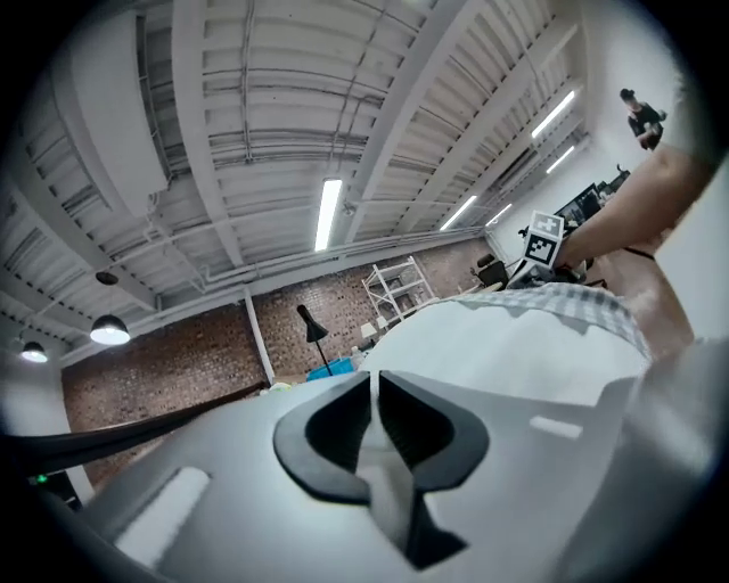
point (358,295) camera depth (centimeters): 332.0
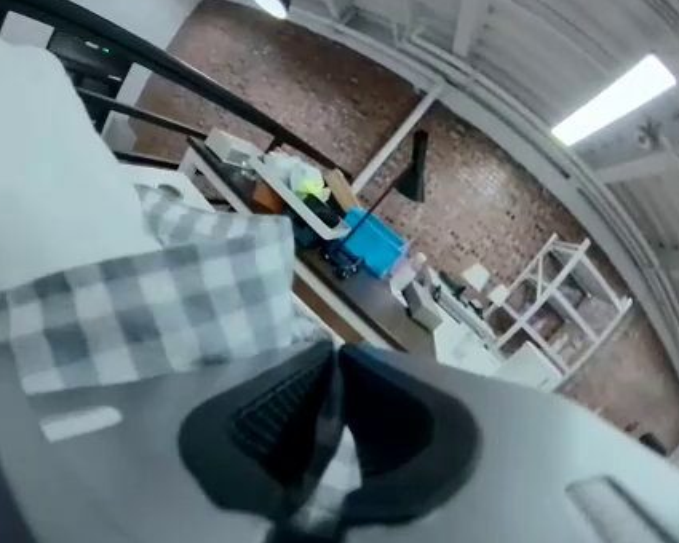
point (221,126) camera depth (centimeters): 313.1
